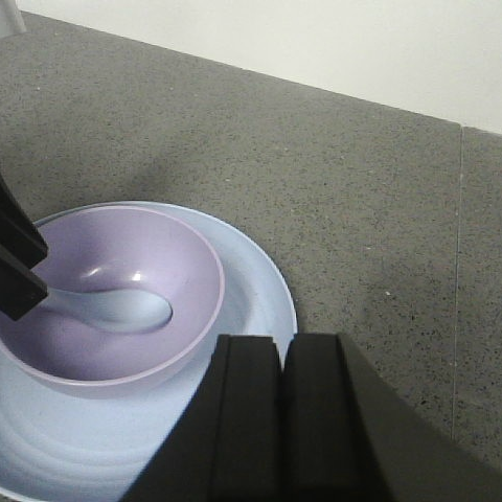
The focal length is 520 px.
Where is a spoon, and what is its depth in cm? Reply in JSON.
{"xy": [116, 311], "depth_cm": 34.3}
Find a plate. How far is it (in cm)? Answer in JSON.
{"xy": [37, 443], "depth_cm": 28.7}
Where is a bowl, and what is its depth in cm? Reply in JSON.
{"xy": [107, 248], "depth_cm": 35.7}
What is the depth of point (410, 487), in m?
0.06
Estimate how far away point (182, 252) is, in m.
0.36
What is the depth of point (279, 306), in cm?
35.9
